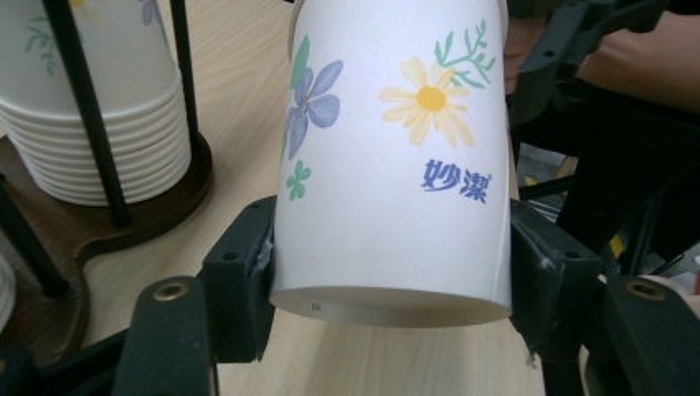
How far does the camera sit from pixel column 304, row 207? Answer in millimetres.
About 68 millimetres
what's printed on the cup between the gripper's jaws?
flowers, green leaves and blue chinese characters
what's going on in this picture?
a black gripper is holding a white paper cup upside down over a light wooden table, with a stack of similar cups in a dark holder on the left.
